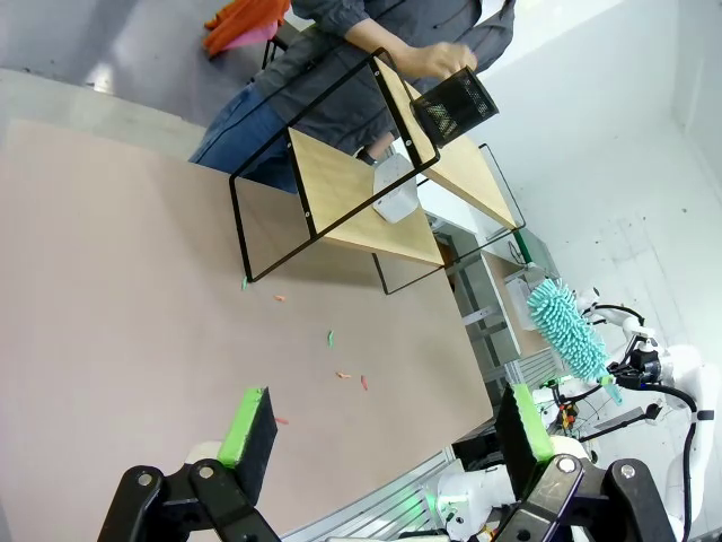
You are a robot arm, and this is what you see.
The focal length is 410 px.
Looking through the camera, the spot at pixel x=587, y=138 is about 2.8 m away.
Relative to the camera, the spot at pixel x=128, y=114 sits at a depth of 1.4 m.
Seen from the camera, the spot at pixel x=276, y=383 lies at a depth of 0.6 m.
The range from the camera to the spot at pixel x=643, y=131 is 2.9 m.
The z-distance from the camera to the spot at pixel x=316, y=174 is 0.6 m.
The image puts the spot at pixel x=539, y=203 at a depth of 3.4 m.
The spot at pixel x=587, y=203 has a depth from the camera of 3.2 m.
